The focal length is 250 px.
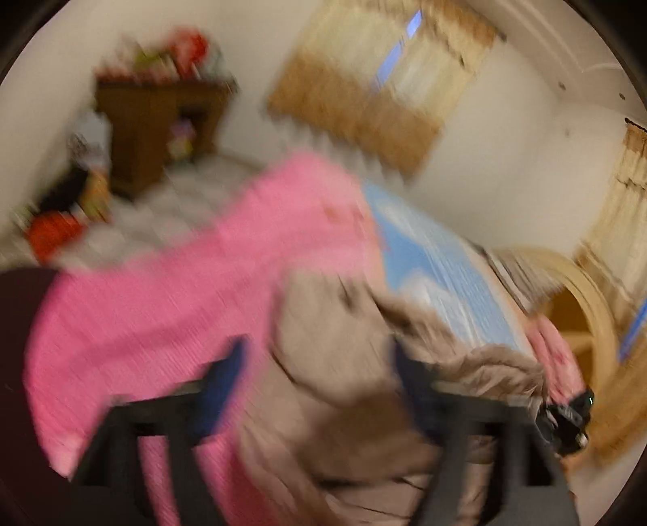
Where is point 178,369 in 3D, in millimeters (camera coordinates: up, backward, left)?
(-102, -230, 152)

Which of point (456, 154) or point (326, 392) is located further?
point (456, 154)

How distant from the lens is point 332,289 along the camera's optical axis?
38.2 cm

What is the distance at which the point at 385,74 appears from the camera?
55.94 inches

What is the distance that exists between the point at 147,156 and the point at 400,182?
6.431 feet

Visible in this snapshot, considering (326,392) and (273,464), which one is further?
(326,392)

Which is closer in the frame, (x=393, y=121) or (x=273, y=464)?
(x=273, y=464)

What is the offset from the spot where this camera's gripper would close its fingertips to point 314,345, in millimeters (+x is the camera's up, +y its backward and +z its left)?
(-49, -163, 2)

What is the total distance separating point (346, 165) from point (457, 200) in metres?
1.115

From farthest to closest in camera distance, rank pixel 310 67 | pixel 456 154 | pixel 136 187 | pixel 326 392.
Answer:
pixel 456 154 → pixel 310 67 → pixel 136 187 → pixel 326 392

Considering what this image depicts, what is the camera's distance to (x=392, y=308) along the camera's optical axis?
42.6 centimetres

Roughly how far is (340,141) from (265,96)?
75.9 centimetres

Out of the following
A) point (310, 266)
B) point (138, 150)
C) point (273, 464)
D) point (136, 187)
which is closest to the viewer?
point (273, 464)

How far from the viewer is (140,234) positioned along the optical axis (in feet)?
3.376

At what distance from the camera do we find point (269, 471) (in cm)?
18.7

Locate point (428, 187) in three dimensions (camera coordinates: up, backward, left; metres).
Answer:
(0.809, -1.986, -1.020)

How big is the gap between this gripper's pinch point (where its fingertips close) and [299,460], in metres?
0.173

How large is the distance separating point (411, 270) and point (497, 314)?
0.537 meters

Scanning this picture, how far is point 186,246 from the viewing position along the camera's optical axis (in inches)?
14.79

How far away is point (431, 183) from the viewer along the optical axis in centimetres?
196.0

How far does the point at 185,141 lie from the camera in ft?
4.743

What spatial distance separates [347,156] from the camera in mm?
1927

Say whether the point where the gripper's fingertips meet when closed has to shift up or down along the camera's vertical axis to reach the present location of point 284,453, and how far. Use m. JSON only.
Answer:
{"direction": "down", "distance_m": 0.147}

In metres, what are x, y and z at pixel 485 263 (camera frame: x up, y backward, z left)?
(0.091, -1.383, -1.128)

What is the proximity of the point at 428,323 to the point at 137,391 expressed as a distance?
0.493 metres

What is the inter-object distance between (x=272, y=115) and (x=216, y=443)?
218.6 centimetres

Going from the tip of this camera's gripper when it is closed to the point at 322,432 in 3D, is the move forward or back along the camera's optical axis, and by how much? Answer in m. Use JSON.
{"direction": "forward", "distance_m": 0.104}
